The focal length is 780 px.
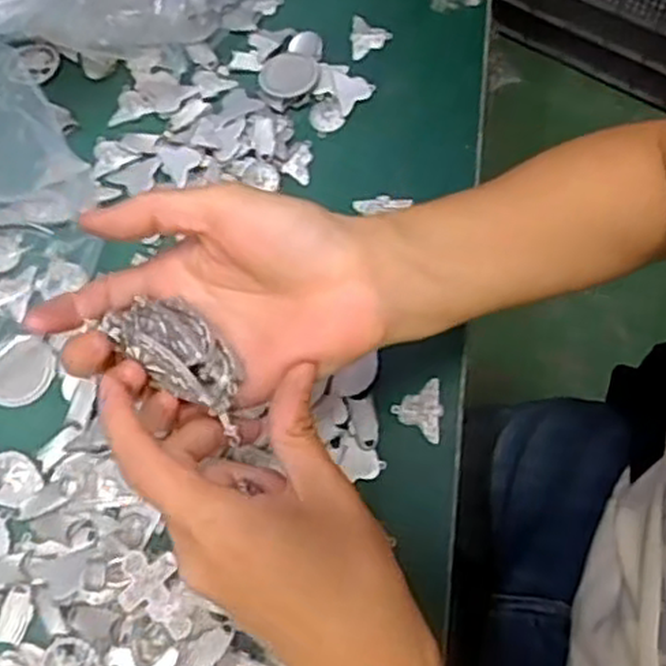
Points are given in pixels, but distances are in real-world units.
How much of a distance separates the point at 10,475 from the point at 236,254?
23.3 cm

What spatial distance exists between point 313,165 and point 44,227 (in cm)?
16.9

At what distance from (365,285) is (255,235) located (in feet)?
0.150

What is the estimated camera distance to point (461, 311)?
332 millimetres

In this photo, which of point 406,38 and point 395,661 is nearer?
point 395,661

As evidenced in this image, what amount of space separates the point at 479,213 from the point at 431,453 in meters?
0.154

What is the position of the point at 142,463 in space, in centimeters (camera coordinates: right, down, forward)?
(-6.4, 4.4, 28.2)

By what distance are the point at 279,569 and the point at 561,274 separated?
18.7 cm

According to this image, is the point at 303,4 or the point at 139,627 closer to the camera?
the point at 139,627

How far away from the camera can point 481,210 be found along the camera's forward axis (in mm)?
343

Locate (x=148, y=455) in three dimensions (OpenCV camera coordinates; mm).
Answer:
(-62, 41, 282)

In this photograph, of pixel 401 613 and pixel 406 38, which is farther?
pixel 406 38

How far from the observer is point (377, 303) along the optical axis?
0.305m

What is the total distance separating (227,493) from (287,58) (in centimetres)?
33.9

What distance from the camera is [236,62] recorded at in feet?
1.729

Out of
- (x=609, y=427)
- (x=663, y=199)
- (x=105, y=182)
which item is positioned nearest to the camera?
(x=663, y=199)

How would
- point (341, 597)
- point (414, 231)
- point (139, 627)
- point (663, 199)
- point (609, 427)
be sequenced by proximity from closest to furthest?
point (341, 597)
point (414, 231)
point (663, 199)
point (139, 627)
point (609, 427)

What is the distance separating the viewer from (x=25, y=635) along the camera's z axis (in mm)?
431

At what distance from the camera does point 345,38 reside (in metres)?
0.525

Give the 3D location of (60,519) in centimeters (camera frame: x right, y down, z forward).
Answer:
(-14.1, 9.6, 44.2)

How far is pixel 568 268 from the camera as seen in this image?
0.362 meters

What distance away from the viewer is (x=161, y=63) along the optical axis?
536mm

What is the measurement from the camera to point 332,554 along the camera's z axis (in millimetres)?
282
